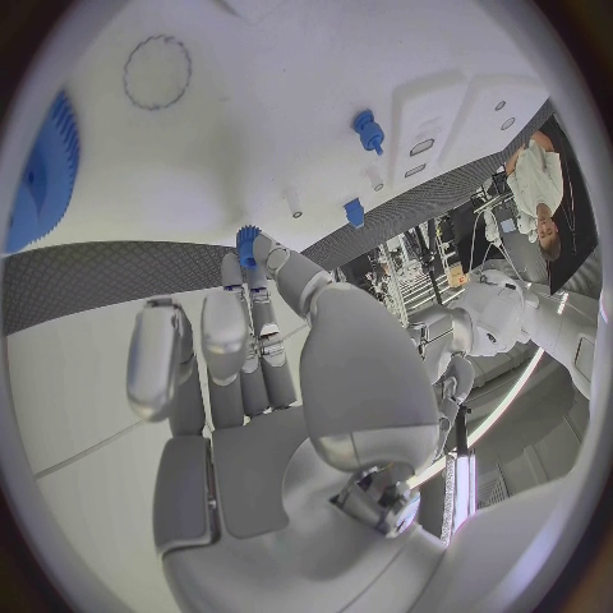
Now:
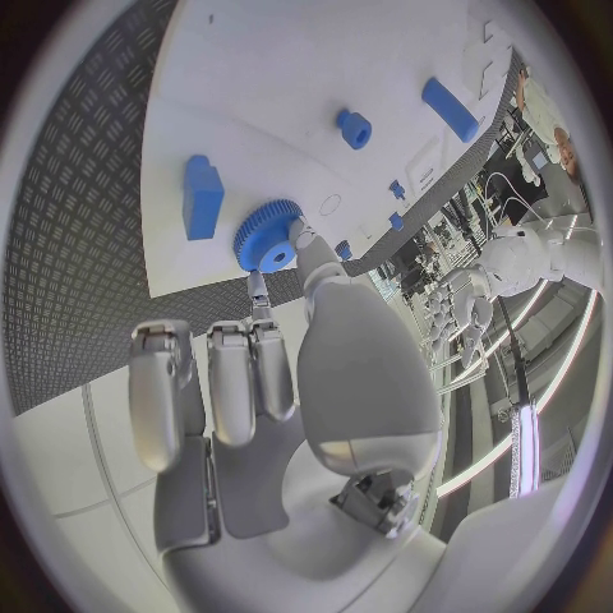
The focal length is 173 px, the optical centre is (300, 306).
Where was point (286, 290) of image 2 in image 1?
[162, 275]
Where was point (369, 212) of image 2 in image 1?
[306, 165]
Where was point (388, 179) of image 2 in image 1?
[356, 95]
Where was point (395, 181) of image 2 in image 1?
[369, 115]
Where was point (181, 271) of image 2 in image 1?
out of view
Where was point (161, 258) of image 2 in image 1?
out of view
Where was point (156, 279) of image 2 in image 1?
out of view
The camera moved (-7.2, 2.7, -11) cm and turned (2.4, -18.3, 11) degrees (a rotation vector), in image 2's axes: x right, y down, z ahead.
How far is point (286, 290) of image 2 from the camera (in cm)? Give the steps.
Same point in image 1: (162, 275)
Lens distortion: too large to triangulate
Depth ≈ 30.0 cm
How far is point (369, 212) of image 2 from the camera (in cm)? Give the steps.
Same point in image 1: (306, 165)
Lens distortion: too large to triangulate
Depth ≈ 21.3 cm
